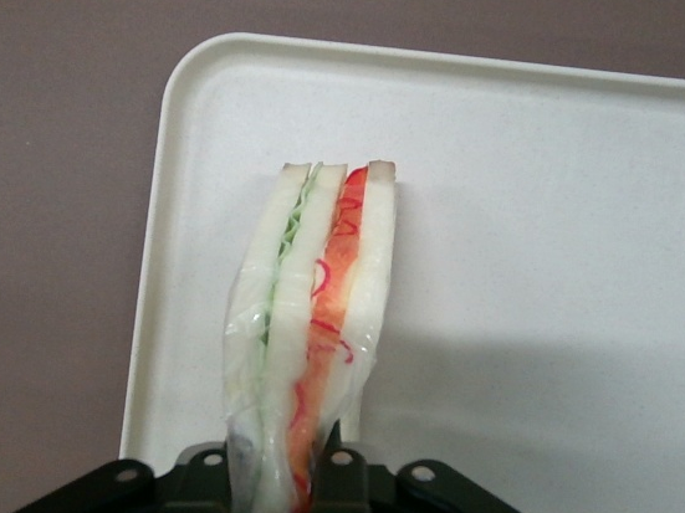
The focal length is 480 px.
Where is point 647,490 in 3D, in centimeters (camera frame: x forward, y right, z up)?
(20.7, 13.0, -10.0)

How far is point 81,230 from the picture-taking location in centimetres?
22.8

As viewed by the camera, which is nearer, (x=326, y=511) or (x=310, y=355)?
(x=326, y=511)

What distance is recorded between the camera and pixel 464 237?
21.2cm

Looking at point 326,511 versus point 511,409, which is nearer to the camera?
point 326,511

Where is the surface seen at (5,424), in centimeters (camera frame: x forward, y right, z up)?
(23.0, -16.7, -8.3)

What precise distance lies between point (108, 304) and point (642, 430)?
247 mm

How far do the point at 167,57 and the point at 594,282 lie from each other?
21.8 cm

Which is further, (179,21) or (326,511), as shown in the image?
(179,21)

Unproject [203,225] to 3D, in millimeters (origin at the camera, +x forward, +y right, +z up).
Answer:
(220, -64, 14)

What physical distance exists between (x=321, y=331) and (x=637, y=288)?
0.150m

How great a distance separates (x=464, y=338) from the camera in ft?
0.696

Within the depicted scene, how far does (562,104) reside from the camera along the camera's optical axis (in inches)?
8.26

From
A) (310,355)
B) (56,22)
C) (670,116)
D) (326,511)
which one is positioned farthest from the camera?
(56,22)

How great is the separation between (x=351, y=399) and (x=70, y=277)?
166 millimetres

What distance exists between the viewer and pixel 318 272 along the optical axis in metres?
0.147

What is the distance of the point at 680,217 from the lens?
8.15 inches

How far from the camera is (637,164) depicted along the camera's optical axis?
20.8 centimetres

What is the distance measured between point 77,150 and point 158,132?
0.041 metres

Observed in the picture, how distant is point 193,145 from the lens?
22.0 centimetres

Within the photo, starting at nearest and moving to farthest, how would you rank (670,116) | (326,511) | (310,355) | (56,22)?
(326,511)
(310,355)
(670,116)
(56,22)

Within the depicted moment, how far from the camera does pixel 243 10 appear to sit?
22.2cm

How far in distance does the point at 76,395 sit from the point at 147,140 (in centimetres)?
12.8
